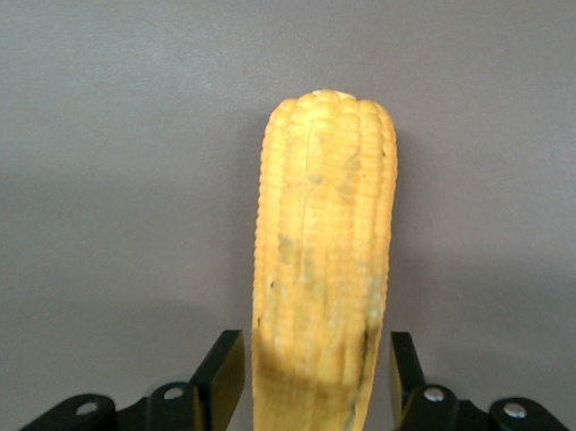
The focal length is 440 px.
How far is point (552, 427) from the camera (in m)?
0.100
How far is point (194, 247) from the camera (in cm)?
19.4
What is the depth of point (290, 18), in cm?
18.9
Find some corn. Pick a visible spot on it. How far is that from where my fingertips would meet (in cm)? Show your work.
Where the fingertips would meet: at (319, 356), depth: about 16.4 cm
Corn: at (329, 147), depth: about 14.5 cm
Ahead = object depth - fingertip depth = 14.5 - 16.4 = -1.9 cm
Right of the fingertips: about 0.4 cm
Down from the fingertips: about -7.5 cm
Straight-line distance = sqrt(ahead^2 + right^2 + down^2) = sqrt((-1.9)^2 + 0.4^2 + (-7.5)^2) = 7.7 cm
